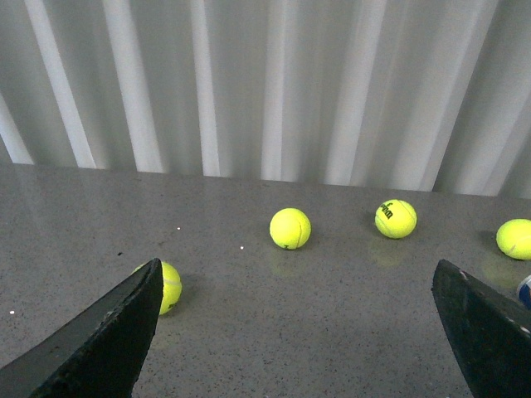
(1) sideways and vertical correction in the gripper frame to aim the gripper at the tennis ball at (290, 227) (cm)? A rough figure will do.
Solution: 3 to the right / 22 down
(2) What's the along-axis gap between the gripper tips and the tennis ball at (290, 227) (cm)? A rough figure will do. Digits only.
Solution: 36
